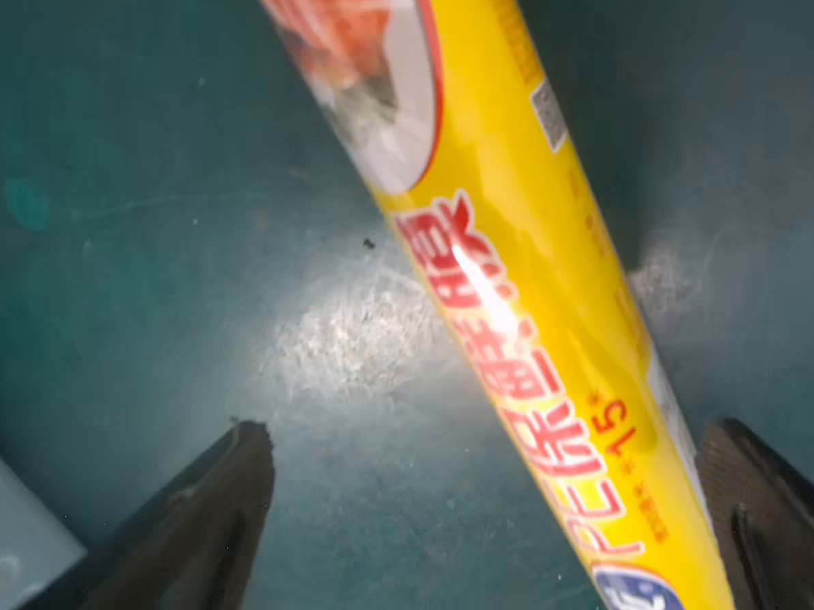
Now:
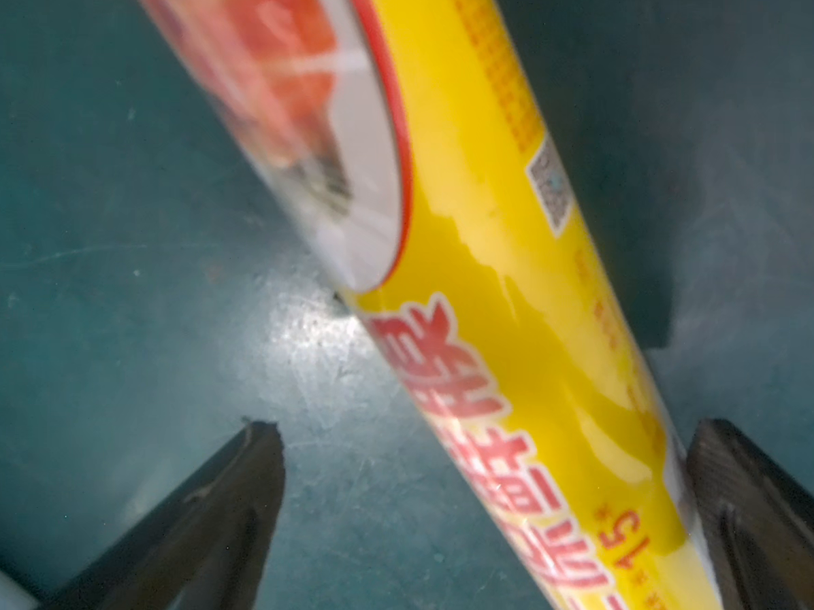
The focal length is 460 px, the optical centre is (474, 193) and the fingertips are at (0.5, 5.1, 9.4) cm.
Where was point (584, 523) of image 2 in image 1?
[579, 408]
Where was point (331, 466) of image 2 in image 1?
[355, 410]
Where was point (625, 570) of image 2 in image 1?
[615, 456]
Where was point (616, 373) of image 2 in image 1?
[605, 278]
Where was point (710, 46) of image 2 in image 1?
[680, 19]
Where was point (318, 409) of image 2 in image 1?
[346, 352]
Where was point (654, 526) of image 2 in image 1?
[639, 419]
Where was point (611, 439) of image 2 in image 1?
[600, 333]
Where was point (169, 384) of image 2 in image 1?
[216, 328]
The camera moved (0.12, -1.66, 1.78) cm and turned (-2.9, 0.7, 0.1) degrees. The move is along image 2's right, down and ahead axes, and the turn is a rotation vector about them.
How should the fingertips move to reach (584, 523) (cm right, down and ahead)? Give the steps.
In image 1: (579, 408)
Lens distortion: small
Corrected for the turn = (579, 408) rotated by (2.9, -0.7, -0.1) degrees = (571, 380)
Disparity in y = 380 - 523 = -143 px
Pixels from centre = 380 - 193 = 187 px
Depth = (focal length * move down - pixels from centre * move ahead) / disparity = (460 * (-1.66) - 187 * 1.78) / (-143) = (-763.6 - 332.86) / (-143) = -1096.46 / (-143) = 7.7 cm
Right of the camera ~ 1.8 cm
Down from the camera ~ 5.2 cm
From the fingertips = (right, down, depth) - fingertips = (1.8, 5.2, 7.7) - (0.5, 5.1, 9.4) = (1.3, 0.1, -1.7) cm
If I closed now, would that point be between the fingertips? yes
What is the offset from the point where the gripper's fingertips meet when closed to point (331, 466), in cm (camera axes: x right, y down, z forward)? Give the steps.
In image 1: (355, 410)
Lens distortion: small
Corrected for the turn = (355, 410) rotated by (2.9, -0.7, -0.1) degrees = (352, 383)
Disparity in y = 383 - 466 = -83 px
Pixels from centre = 383 - 193 = 190 px
Depth = (focal length * move down - pixels from centre * move ahead) / disparity = (460 * (-1.66) - 190 * 1.78) / (-83) = (-763.6 - 338.2) / (-83) = -1101.8 / (-83) = 13.3 cm
Right of the camera ~ -4.2 cm
Down from the camera ~ 7.4 cm
From the fingertips = (right, down, depth) - fingertips = (-4.2, 7.4, 13.3) - (0.5, 5.1, 9.4) = (-4.7, 2.3, 3.9) cm
If I closed now, would that point be between the fingertips? no
